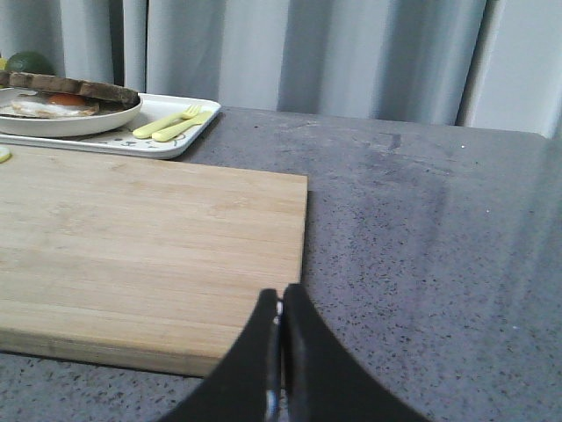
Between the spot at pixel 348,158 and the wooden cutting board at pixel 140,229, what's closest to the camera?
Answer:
The wooden cutting board at pixel 140,229.
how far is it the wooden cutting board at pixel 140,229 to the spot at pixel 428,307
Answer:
0.194 m.
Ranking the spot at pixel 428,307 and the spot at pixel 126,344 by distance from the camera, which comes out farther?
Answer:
The spot at pixel 428,307.
